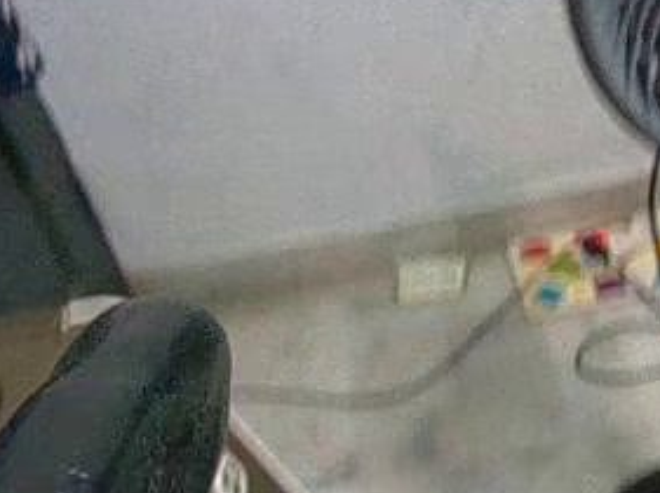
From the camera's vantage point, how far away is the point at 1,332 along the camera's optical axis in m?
0.38

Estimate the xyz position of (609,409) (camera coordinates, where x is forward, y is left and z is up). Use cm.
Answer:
(118.8, -35.5, -21.0)

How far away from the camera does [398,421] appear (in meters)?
1.26

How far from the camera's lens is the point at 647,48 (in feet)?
1.95

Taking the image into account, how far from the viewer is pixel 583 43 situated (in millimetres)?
595

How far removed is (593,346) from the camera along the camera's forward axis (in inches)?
50.83

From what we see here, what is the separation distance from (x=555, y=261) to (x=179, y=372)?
1.40 m

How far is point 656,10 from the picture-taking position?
0.59 metres

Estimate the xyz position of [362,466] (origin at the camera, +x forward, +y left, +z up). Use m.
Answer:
(1.208, -0.041, -0.281)

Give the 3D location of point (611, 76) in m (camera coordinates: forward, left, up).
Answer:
(0.594, -0.176, 0.106)

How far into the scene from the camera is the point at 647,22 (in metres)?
0.59

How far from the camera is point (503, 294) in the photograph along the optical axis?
4.688ft

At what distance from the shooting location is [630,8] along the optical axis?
58.5cm
